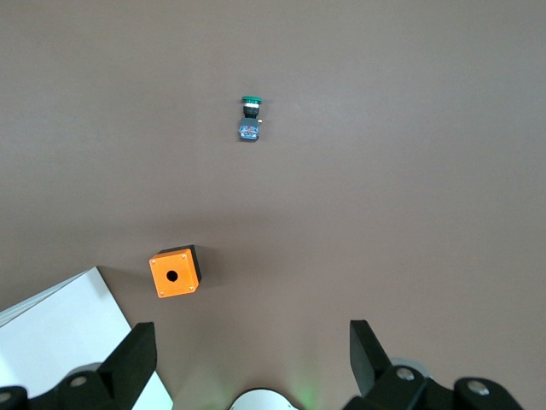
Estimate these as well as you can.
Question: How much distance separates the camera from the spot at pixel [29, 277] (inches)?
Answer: 27.1 in.

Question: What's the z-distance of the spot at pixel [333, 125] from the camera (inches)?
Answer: 25.1 in.

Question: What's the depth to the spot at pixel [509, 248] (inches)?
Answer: 26.6 in.

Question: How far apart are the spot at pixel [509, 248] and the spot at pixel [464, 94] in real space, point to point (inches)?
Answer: 13.0 in.

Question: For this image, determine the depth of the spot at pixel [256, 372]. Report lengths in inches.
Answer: 28.5 in.

